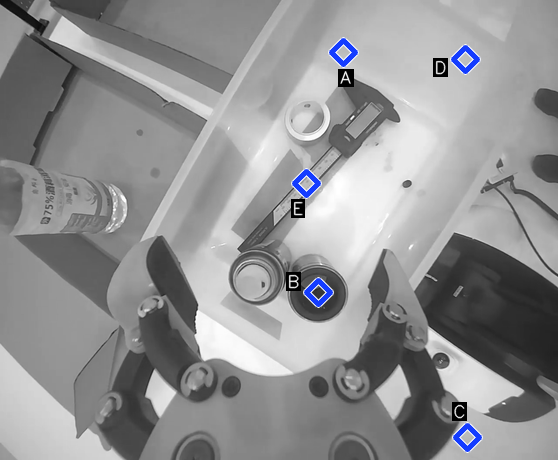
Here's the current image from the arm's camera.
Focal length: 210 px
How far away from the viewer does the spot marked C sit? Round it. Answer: Approx. 85 centimetres
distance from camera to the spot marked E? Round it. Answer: Approx. 23 centimetres
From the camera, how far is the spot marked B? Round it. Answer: Approx. 18 centimetres
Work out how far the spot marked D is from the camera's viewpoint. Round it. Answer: Approx. 22 centimetres
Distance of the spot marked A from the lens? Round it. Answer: Approx. 23 centimetres
